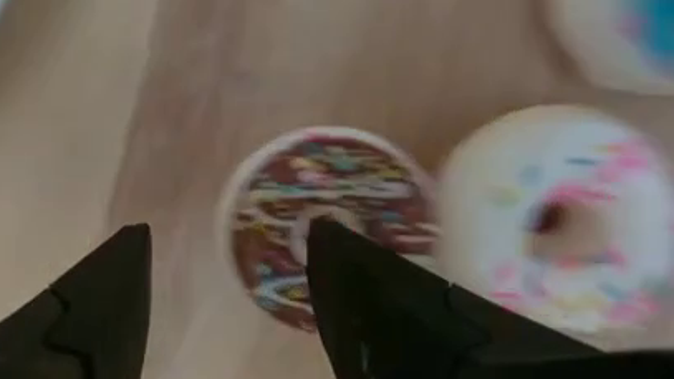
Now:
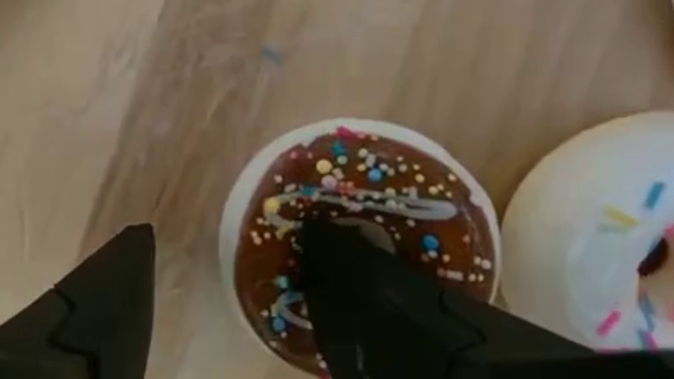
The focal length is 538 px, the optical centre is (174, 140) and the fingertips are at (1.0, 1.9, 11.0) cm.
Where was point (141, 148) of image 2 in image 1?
[143, 157]
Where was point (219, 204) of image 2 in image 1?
[211, 198]
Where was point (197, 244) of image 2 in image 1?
[195, 231]
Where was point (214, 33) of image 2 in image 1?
[193, 63]
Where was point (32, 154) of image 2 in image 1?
[56, 168]
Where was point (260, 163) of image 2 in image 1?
[248, 165]
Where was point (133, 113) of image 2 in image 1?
[133, 131]
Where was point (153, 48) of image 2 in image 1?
[144, 79]
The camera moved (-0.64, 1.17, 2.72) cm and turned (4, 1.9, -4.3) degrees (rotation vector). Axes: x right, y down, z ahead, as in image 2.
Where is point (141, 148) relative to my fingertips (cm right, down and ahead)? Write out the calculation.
Same point in image 1: (143, 157)
Lens distortion: small
Corrected for the turn = (143, 157) rotated by (-4, -1.9, 4.3) degrees = (122, 192)
Parallax in y = 192 - 148 = 44 px
Pixels from centre = 192 - 140 = 52 px
Depth = (focal length × move down - pixels from centre × move ahead) / parallax = (538 × 1.17 - 52 × 2.72) / 44 = (629.46 - 141.44) / 44 = 488.02 / 44 = 11.1 cm
Right of the camera = (x - centre x) × depth / focal length = (141 - 174) × 11.1 / 538 = -0.7 cm
Down from the camera = (y - centre y) × depth / focal length = (148 - 140) × 11.1 / 538 = 0.2 cm
From the fingertips = (right, down, depth) - fingertips = (-0.7, 0.2, 11.1) - (1.0, 1.9, 11.0) = (-1.7, -1.7, 0.1) cm
Between the fingers? maybe
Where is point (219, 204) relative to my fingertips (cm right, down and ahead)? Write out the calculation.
Same point in image 1: (211, 198)
Lens distortion: small
Corrected for the turn = (211, 198) rotated by (-4, -1.9, 4.3) degrees = (187, 238)
Parallax in y = 238 - 204 = 34 px
Pixels from centre = 238 - 140 = 98 px
Depth = (focal length × move down - pixels from centre × move ahead) / parallax = (538 × 1.17 - 98 × 2.72) / 34 = (629.46 - 266.56) / 34 = 362.9 / 34 = 10.7 cm
Right of the camera = (x - centre x) × depth / focal length = (219 - 174) × 10.7 / 538 = 0.9 cm
Down from the camera = (y - centre y) × depth / focal length = (204 - 140) × 10.7 / 538 = 1.3 cm
From the fingertips = (right, down, depth) - fingertips = (0.9, 1.3, 10.7) - (1.0, 1.9, 11.0) = (-0.1, -0.6, -0.3) cm
Between the fingers? yes
